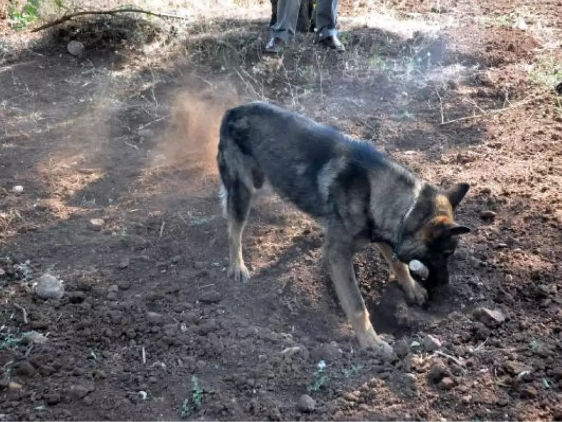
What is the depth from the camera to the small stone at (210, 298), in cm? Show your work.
Opposite edges: (198, 299), (220, 297)
True size across the view ≈ 17.7 cm
Apparent size = √((220 − 198)² + (299 − 297)²) = 22 px
Focal length ≈ 610 px
Distance from the camera = focal length × true size ÷ apparent size = 610 × 17.7 ÷ 22 = 490.8 cm
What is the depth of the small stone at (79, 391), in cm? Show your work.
Opposite edges: (67, 391), (94, 389)
True size across the view ≈ 15.9 cm
Apparent size = √((94 − 67)² + (391 − 389)²) = 27 px
Distance from the camera = focal length × true size ÷ apparent size = 610 × 15.9 ÷ 27 = 359.2 cm
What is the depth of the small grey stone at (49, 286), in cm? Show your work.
Opposite edges: (34, 287), (64, 287)
True size across the view ≈ 22.7 cm
Apparent size = 64 − 34 = 30 px
Distance from the camera = focal length × true size ÷ apparent size = 610 × 22.7 ÷ 30 = 461.6 cm
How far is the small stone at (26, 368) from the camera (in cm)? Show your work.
Opposite edges: (15, 370), (36, 370)
True size across the view ≈ 13.1 cm
Apparent size = 36 − 15 = 21 px
Distance from the camera = focal length × true size ÷ apparent size = 610 × 13.1 ÷ 21 = 380.5 cm
